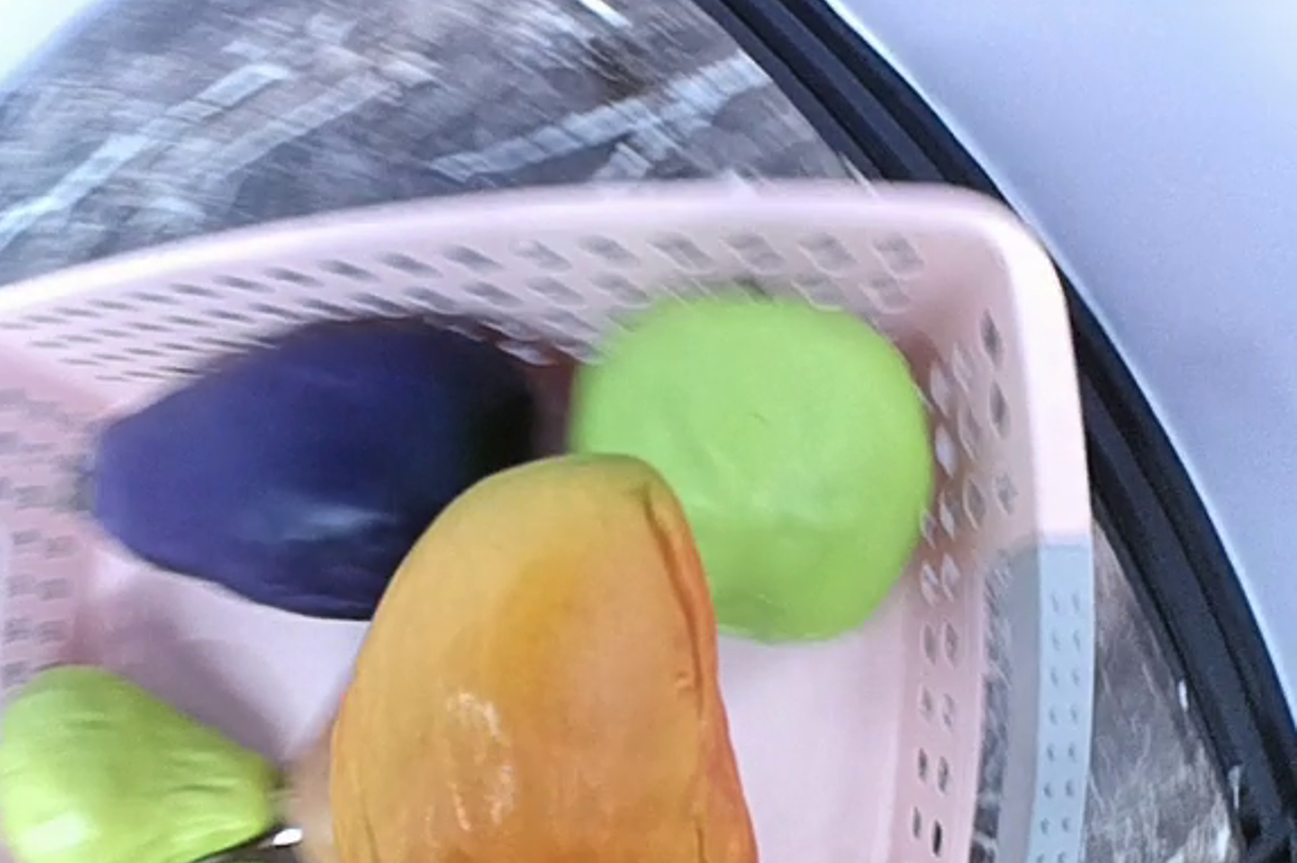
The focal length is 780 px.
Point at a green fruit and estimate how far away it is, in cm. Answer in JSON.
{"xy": [778, 410], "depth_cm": 13.1}
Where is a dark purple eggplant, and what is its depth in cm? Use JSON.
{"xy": [281, 480], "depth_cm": 15.7}
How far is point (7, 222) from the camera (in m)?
0.302
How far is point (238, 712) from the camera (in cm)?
22.8
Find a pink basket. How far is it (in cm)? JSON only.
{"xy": [877, 733], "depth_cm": 18.6}
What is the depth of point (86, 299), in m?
0.176
